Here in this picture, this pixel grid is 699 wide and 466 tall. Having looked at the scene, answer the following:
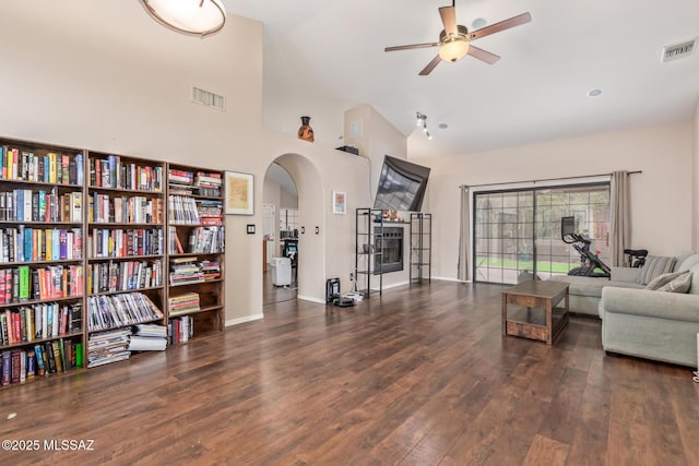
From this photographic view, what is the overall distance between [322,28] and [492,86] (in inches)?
104

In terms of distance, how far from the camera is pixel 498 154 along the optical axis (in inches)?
282

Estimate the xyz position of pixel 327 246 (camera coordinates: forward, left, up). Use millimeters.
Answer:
(5434, 369, -216)

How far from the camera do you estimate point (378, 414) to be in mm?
2105

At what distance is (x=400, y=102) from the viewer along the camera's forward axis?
5789 mm

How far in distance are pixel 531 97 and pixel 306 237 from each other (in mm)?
4215

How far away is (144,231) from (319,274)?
9.11 ft

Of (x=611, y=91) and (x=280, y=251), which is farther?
(x=280, y=251)

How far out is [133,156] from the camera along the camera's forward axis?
10.2ft

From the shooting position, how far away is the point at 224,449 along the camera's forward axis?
176cm

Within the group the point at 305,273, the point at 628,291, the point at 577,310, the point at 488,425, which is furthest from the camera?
the point at 305,273

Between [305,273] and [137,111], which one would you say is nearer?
[137,111]

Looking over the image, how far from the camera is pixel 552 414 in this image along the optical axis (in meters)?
2.11

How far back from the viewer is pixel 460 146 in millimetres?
7238

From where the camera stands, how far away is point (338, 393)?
93.5 inches

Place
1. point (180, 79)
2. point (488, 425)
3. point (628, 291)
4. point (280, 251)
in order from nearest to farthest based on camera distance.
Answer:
point (488, 425)
point (628, 291)
point (180, 79)
point (280, 251)

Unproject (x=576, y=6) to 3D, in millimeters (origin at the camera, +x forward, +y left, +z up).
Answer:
(3469, -2382, 2387)

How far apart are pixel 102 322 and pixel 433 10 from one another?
4.70m

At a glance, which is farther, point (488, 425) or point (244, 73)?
point (244, 73)

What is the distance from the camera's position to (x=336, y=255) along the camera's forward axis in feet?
18.5

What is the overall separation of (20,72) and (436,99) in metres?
5.11

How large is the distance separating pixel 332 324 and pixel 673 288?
340 centimetres

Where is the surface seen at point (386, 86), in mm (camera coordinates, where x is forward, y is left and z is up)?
(5359, -594, 2376)
